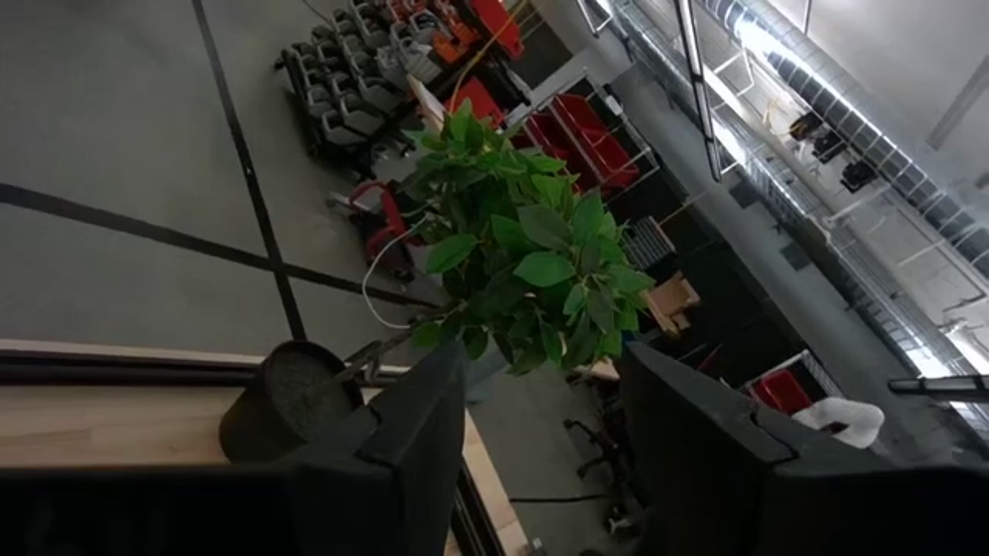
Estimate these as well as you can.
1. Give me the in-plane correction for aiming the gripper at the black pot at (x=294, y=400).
left: 20.3 centimetres and down: 21.0 centimetres
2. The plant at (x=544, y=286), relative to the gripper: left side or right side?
right
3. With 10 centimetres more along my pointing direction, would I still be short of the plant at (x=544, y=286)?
yes
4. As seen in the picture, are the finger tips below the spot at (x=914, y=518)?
no
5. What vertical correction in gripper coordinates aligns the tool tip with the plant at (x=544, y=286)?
down: 6.4 centimetres
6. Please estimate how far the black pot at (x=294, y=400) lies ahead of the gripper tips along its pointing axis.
30.7 centimetres
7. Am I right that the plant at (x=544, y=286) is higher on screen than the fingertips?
yes
